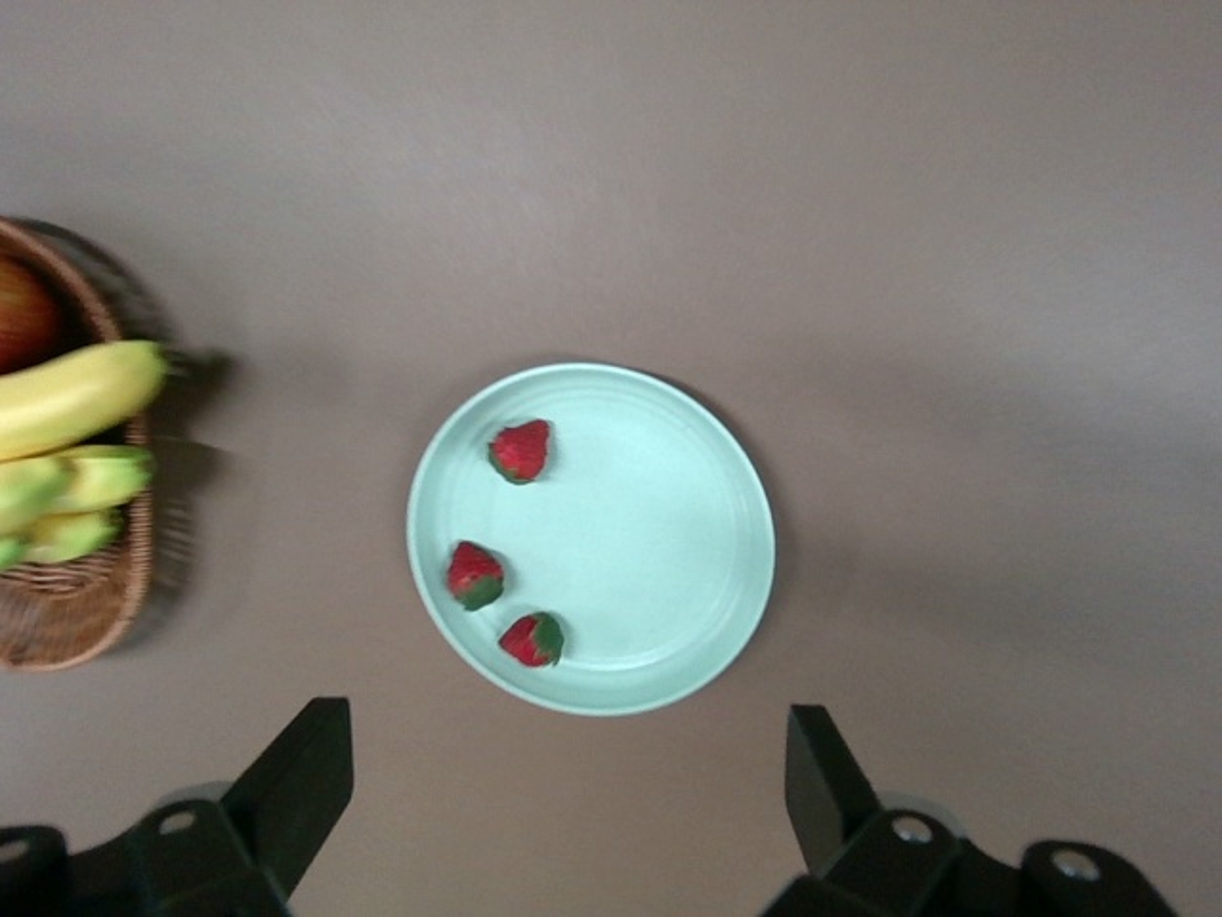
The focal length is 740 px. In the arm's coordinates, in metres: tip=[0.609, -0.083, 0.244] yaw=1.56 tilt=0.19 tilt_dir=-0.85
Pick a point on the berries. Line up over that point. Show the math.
Berries: pixel (474, 572)
Where the gripper would land: (660, 486)
Error right in the picture ≈ -0.102 m
Error up in the picture ≈ -0.047 m
Picture right, in the arm's axes = (cos(yaw), sin(yaw)) = (cos(1.56), sin(1.56)) = (0.011, 1.000)
Picture up, in the arm's axes = (-sin(yaw), cos(yaw)) = (-1.000, 0.011)
Move = error right × picture right + error up × picture up = -0.102 × (0.011, 1.000) + (-0.047) × (-1.000, 0.011) = (0.046, -0.103) m
New position = tip + move = (0.609, -0.083) + (0.046, -0.103) = (0.655, -0.186) m
Distance to move = √(0.046² + (-0.103)²) = 0.113 m
Lined up before moving (within 0.02 m)? 0.113 ≥ 0.02, so no
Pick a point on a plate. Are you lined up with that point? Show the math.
Plate: pixel (652, 556)
Where the gripper would land: (660, 486)
Error right in the picture ≈ -0.006 m
Error up in the picture ≈ -0.040 m
Picture right, in the arm's axes = (cos(yaw), sin(yaw)) = (cos(1.56), sin(1.56)) = (0.011, 1.000)
Picture up, in the arm's axes = (-sin(yaw), cos(yaw)) = (-1.000, 0.011)
Move = error right × picture right + error up × picture up = -0.006 × (0.011, 1.000) + (-0.040) × (-1.000, 0.011) = (0.040, -0.006) m
New position = tip + move = (0.609, -0.083) + (0.040, -0.006) = (0.649, -0.089) m
Distance to move = √(0.040² + (-0.006)²) = 0.040 m
Lined up (within 0.02 m)? 0.040 ≥ 0.02, so no
